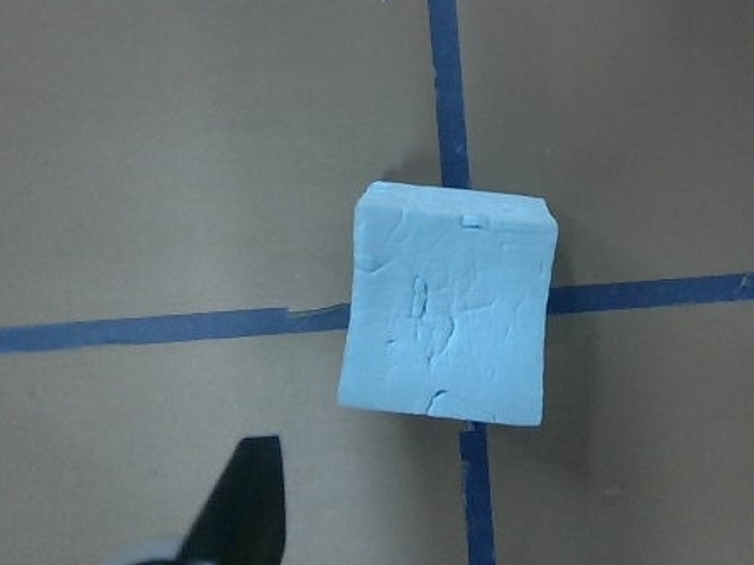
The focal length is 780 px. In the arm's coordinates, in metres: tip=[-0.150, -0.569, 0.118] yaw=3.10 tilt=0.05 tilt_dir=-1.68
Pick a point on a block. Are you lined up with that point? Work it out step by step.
Block: pixel (453, 266)
Spot straight below the gripper: (501, 359)
Offset right in the image: about -0.012 m
Offset up in the image: about 0.027 m
Image right, in the arm's axes = (cos(yaw), sin(yaw)) = (cos(3.10), sin(3.10)) = (-0.999, 0.042)
Image up, in the arm's axes = (-sin(yaw), cos(yaw)) = (-0.042, -0.999)
Move = offset right * image right + offset up * image up = -0.012 * (-0.999, 0.042) + 0.027 * (-0.042, -0.999) = (0.011, -0.027) m
New position = tip + move = (-0.150, -0.569) + (0.011, -0.027) = (-0.139, -0.596) m
Length of the move = sqrt(0.011^2 + (-0.027)^2) = 0.029 m
Lined up (within 0.02 m)? 0.029 >= 0.02, so no
